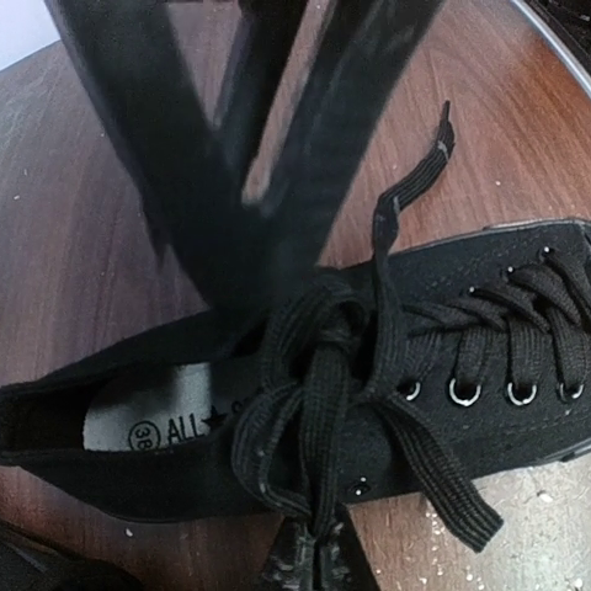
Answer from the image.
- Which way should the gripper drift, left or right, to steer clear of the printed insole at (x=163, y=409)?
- Right.
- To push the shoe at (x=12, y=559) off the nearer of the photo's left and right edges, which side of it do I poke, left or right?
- Right.
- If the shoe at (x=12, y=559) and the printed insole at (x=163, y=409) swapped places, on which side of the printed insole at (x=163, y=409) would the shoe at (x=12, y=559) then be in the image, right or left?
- Right.
